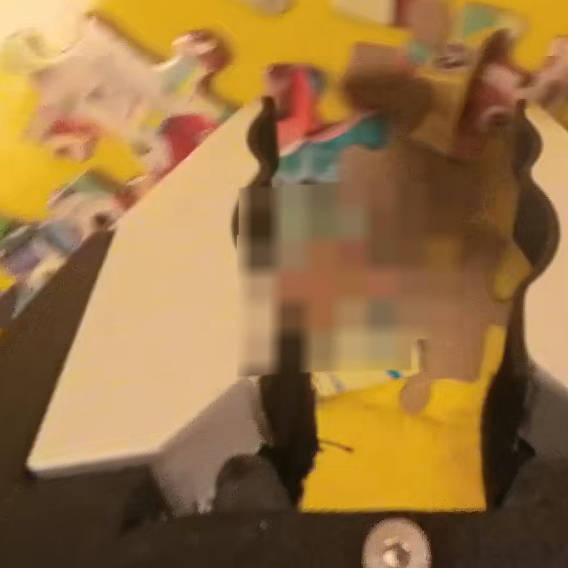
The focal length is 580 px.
Pixel x=407, y=443 lies at roughly 9 inches from the camera.
The distance between the lens and pixel x=190, y=133 is 7 inches.
A string stretched from pixel x=407, y=443 to pixel x=369, y=71 would measure 5 inches.
Going straight from pixel x=157, y=237 to pixel x=136, y=88 covers 4 inches.
The estimated depth of pixel x=369, y=71 from the camera is 7 inches.
Ranking pixel x=136, y=88 and pixel x=157, y=237 by depth, the farther comes out as pixel x=136, y=88.
